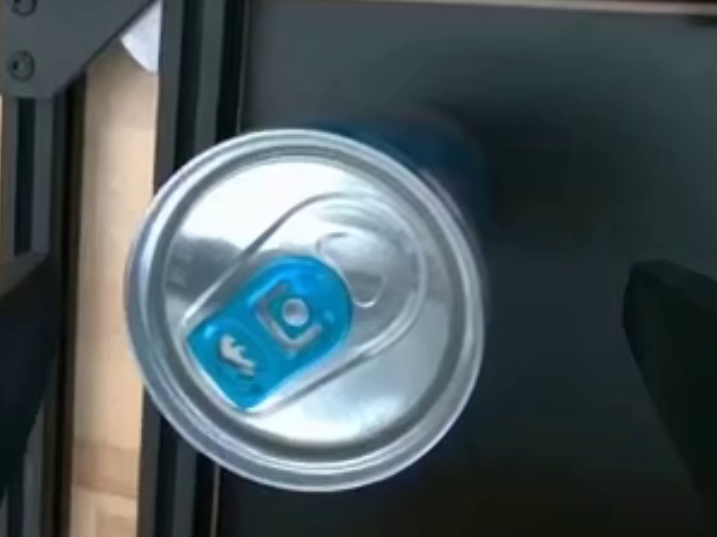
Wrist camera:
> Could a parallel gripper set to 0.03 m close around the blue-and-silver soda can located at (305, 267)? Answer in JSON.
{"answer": false}
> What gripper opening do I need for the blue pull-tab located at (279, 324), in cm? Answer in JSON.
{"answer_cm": 1.4}
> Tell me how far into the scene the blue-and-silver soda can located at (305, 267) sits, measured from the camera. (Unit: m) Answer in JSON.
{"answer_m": 0.105}
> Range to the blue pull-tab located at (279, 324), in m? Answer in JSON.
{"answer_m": 0.106}
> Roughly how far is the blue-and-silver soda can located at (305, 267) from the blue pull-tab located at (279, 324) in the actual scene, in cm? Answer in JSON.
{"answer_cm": 0.9}
